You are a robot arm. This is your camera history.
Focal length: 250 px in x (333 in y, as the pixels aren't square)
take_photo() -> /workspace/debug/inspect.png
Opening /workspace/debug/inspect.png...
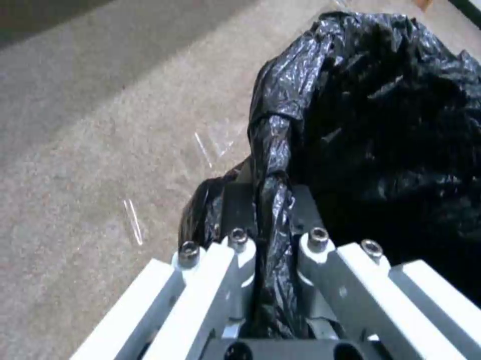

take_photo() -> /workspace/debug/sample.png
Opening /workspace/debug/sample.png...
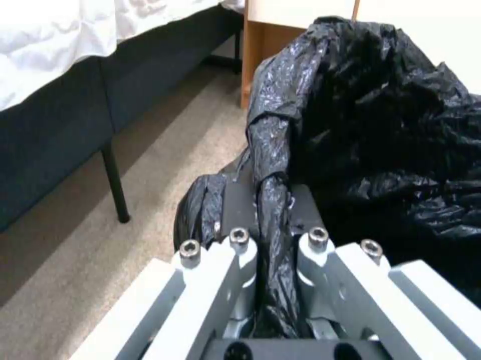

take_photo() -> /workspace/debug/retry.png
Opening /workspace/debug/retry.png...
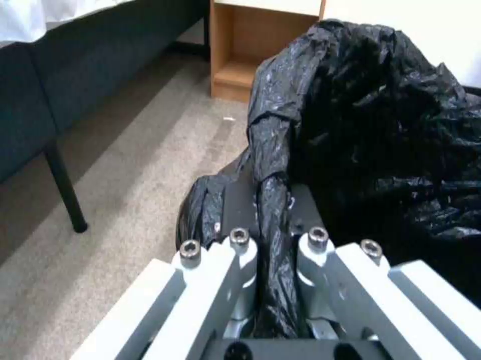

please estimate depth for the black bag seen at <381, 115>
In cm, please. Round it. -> 16
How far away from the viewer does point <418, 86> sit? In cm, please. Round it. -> 16
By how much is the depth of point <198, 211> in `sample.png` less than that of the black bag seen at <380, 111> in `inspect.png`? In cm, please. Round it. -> 3
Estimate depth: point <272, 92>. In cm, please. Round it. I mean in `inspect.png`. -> 12
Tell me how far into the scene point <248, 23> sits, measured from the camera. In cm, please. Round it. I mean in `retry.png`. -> 115
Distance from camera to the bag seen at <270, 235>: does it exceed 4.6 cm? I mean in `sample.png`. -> yes
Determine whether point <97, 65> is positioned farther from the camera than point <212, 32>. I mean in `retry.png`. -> no
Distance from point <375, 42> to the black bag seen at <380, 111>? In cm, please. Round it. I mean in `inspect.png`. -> 4
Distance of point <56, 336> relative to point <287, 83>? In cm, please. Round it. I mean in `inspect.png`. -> 34
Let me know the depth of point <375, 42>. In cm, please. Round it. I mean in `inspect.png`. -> 15
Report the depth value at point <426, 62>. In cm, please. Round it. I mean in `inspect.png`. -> 16
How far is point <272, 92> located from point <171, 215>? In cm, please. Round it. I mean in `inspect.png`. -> 28
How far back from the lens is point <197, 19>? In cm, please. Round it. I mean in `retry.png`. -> 101
